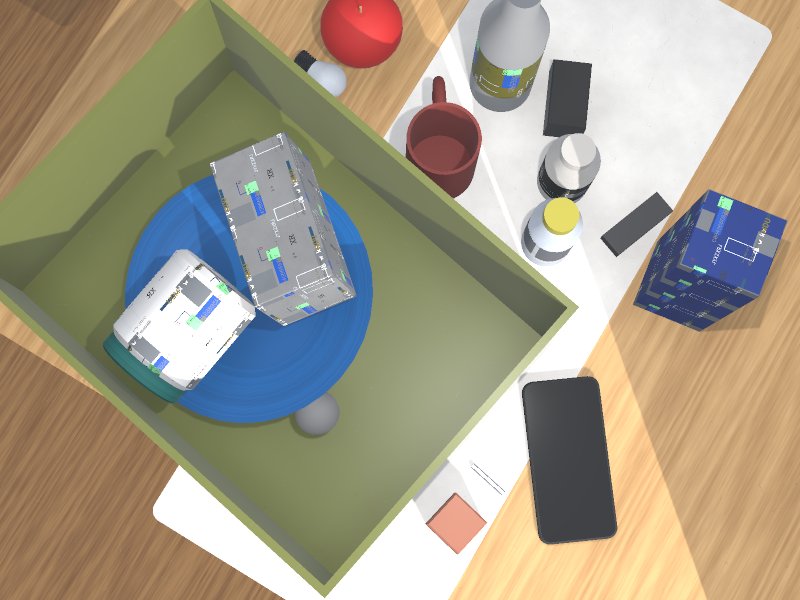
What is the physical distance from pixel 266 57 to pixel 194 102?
147mm

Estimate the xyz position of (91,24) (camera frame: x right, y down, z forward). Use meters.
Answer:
(-0.523, -0.467, 2.147)

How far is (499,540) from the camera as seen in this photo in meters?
1.137

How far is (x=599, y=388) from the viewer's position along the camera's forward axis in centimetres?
115.3

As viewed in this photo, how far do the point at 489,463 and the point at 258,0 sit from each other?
494 millimetres

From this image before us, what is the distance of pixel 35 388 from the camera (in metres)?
2.042

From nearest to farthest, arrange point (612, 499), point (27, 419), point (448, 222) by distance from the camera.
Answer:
point (448, 222) → point (612, 499) → point (27, 419)

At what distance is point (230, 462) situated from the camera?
3.749 ft

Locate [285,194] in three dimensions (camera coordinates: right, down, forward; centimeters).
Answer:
(-9.6, -8.8, 105.6)

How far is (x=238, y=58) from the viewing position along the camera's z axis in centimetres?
114.6

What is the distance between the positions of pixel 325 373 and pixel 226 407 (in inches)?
3.74

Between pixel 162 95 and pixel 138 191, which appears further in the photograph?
pixel 138 191

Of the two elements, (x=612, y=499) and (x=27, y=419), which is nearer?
(x=612, y=499)

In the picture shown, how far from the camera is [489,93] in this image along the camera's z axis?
116.1cm

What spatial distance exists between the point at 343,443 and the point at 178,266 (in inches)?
8.74

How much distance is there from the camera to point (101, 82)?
1.205 metres

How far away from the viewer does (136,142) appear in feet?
3.725
